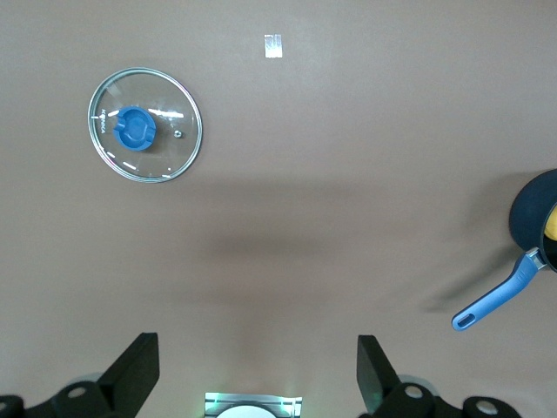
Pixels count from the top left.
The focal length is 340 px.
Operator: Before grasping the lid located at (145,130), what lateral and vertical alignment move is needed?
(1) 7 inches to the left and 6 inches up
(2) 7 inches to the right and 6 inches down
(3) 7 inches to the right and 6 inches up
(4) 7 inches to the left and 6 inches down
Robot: (1)
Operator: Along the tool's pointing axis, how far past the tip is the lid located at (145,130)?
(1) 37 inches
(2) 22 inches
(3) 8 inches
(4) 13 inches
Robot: (4)
